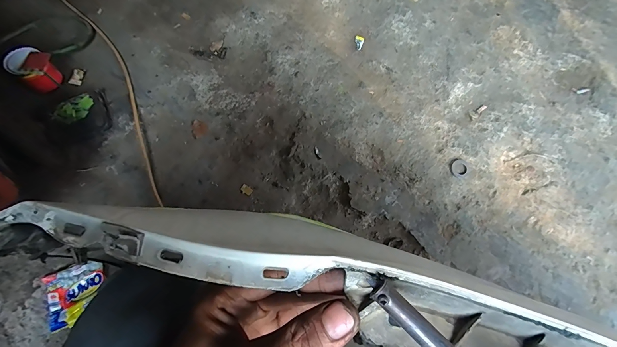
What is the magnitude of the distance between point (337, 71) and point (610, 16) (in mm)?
820

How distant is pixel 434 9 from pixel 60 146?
1.010 metres

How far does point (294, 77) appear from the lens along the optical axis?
768 millimetres

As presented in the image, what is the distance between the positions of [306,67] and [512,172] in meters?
0.568

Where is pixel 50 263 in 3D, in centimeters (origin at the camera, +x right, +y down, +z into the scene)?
(-50.2, 17.5, 58.4)

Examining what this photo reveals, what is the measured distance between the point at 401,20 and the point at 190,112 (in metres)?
0.631

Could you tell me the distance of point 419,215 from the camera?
65.3cm

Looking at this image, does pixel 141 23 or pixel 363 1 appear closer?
pixel 141 23

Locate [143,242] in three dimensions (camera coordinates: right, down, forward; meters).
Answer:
(-0.083, 0.035, 0.151)

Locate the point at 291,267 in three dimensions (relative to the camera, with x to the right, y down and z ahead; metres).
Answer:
(-0.008, 0.045, 0.145)

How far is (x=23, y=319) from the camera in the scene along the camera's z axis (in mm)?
549

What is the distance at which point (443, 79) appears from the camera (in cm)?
78.7

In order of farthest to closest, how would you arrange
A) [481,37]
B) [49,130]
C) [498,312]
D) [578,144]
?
[481,37], [578,144], [49,130], [498,312]

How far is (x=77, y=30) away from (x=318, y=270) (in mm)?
941

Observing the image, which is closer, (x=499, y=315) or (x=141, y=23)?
(x=499, y=315)

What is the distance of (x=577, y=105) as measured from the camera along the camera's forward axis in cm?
78.4

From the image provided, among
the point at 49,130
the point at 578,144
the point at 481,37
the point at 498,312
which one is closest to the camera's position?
the point at 498,312

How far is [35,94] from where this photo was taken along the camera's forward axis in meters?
0.687

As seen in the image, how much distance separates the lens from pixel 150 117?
0.722 meters

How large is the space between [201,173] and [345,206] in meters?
0.338

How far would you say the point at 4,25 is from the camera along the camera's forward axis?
0.868 m

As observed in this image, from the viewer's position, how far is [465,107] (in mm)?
767

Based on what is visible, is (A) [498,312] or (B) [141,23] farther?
(B) [141,23]
